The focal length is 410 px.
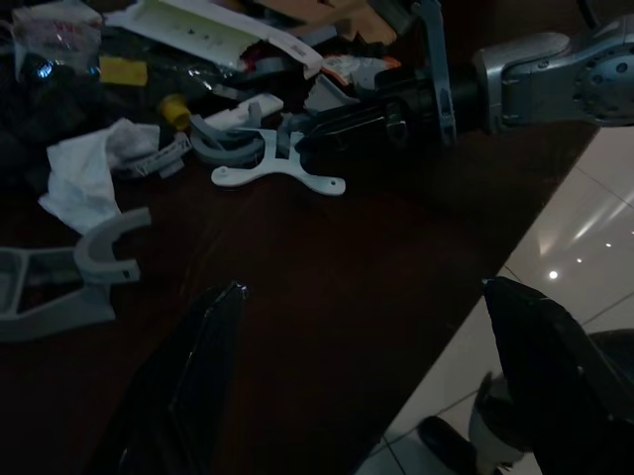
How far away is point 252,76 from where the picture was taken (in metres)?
0.367

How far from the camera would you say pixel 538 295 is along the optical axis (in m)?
0.089

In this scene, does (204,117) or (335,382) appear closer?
(335,382)

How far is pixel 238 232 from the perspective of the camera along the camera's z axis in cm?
28.1

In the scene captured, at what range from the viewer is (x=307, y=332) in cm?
23.2

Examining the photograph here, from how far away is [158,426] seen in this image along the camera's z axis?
6.0 centimetres

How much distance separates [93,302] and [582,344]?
0.235 m

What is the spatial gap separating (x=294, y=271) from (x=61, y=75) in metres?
0.226

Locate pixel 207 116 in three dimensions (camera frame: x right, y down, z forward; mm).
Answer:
(-104, -107, 368)

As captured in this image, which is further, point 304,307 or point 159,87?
point 159,87

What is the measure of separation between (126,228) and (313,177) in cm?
14.0

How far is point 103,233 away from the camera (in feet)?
0.792

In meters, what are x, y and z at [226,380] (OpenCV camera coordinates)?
(-0.020, 0.032, 0.086)

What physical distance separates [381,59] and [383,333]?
1.091 feet

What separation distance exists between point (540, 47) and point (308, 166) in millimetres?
180

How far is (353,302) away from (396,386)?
5.5cm

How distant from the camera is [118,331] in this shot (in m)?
0.225

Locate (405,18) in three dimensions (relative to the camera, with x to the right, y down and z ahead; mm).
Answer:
(54, -139, 259)

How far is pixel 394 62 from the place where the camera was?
1.465 feet

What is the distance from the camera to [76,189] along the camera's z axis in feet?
0.874
